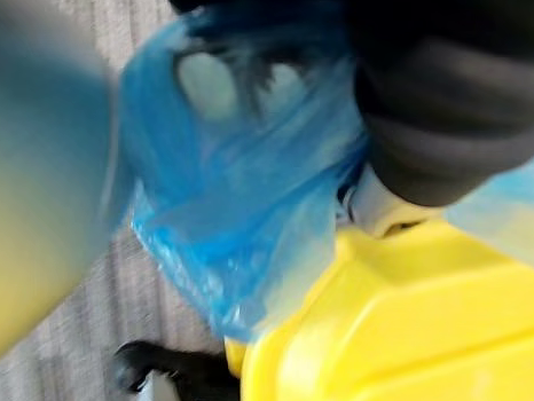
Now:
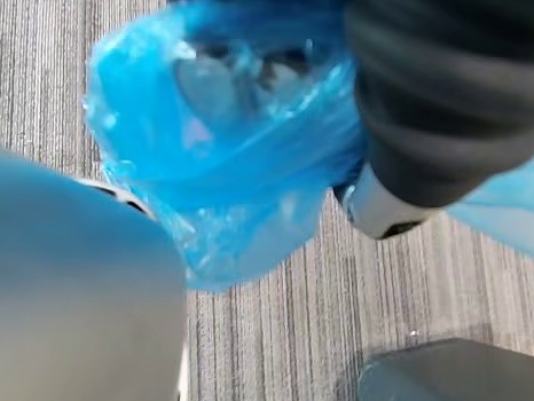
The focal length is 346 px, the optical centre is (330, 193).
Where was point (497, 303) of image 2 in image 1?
hidden
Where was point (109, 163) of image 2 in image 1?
moved
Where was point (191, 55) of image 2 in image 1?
moved
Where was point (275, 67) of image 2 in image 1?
moved
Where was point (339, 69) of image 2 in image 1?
moved
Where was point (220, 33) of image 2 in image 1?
moved
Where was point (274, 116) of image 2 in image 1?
moved
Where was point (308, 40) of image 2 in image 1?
moved
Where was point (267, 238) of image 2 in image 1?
moved
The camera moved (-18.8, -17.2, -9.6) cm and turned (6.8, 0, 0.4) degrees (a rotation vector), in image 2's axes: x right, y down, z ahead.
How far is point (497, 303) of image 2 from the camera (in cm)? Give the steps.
In image 1: hidden, so can't triangulate
Depth by eye: about 75.7 cm
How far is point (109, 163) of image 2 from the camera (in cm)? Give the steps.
In image 1: it moved, so can't triangulate
Depth by eye: about 10.4 cm
